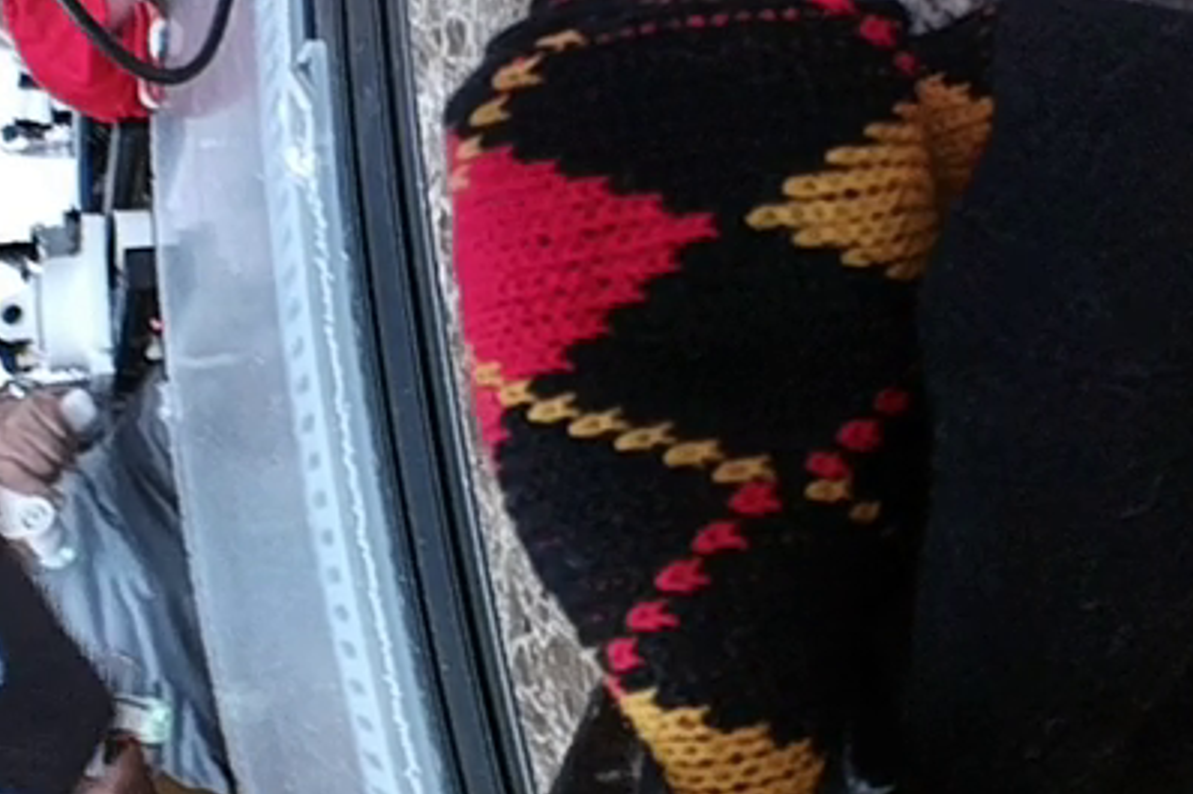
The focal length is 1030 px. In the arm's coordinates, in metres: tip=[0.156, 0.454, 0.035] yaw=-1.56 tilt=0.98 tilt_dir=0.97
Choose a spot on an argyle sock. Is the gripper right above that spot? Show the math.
Argyle sock: pixel (693, 208)
Spot straight below the gripper: (950, 636)
Error right in the image ≈ 0.003 m
Error up in the image ≈ 0.041 m
Image right, in the arm's axes = (cos(yaw), sin(yaw)) = (cos(-1.56), sin(-1.56)) = (0.011, -1.000)
Image up, in the arm's axes = (-sin(yaw), cos(yaw)) = (1.000, 0.011)
Move = error right × image right + error up × image up = 0.003 × (0.011, -1.000) + 0.041 × (1.000, 0.011) = (0.041, -0.003) m
Goal = tip + move = (0.156, 0.454) + (0.041, -0.003) = (0.197, 0.451) m
Length of the move = √(0.041² + (-0.003)²) = 0.041 m
Lined up (within 0.02 m)? 0.041 ≥ 0.02, so no
